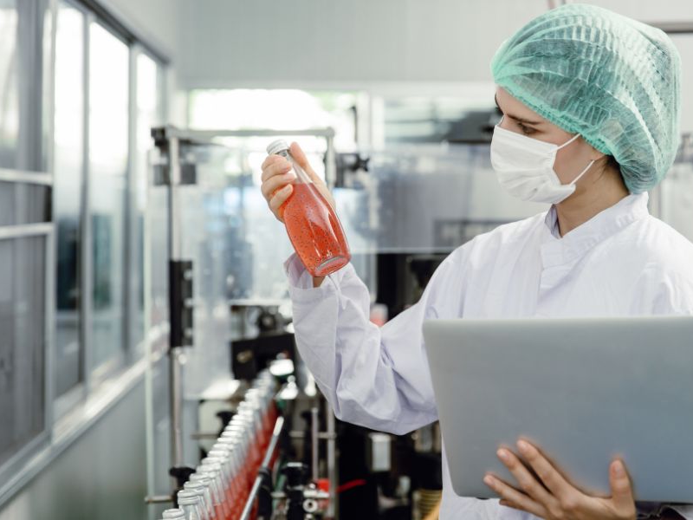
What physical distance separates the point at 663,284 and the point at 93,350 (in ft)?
9.10

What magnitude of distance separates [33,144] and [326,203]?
170cm

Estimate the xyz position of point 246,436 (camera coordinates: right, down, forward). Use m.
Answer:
(-0.21, 0.38, 1.73)

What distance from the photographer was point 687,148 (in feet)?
10.0

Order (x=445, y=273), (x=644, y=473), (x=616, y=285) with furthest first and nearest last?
(x=445, y=273), (x=616, y=285), (x=644, y=473)

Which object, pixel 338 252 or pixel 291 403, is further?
pixel 291 403

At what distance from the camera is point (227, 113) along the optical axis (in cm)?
487

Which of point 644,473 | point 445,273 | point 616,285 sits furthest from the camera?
point 445,273

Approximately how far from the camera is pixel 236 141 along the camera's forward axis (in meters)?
2.70

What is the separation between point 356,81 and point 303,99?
0.33m

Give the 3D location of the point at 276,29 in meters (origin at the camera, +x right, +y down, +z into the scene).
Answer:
(-0.41, -1.36, 4.79)

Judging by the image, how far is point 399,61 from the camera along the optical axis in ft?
15.8

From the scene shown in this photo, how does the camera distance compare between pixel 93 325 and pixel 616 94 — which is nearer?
pixel 616 94

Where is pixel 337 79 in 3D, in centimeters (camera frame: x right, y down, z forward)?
(-5, -107, 482)

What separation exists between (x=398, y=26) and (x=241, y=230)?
2844 millimetres

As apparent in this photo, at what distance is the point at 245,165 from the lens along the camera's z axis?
2.32m

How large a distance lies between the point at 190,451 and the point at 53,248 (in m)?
0.93

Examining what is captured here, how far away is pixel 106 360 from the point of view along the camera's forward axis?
3.51 meters

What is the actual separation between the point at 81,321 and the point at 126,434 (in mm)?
623

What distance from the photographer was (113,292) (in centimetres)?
361

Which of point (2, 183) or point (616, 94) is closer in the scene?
point (616, 94)

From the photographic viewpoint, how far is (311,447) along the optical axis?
233 centimetres

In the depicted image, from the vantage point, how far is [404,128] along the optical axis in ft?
16.2
